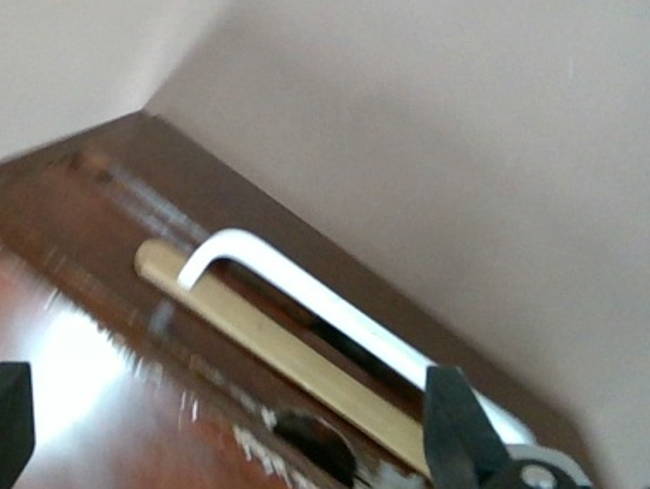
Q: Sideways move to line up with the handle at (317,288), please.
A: Close to 2.9 centimetres right.
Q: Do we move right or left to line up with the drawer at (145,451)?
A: Left, that's it.
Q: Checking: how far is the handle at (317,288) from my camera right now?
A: It's 27.4 centimetres away.
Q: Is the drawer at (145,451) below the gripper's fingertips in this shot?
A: Yes.
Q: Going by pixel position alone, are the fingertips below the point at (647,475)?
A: No.
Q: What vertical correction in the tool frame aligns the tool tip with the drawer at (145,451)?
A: Jog 5.2 centimetres down.
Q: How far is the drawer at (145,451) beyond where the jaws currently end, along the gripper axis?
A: Estimated 6.7 centimetres.
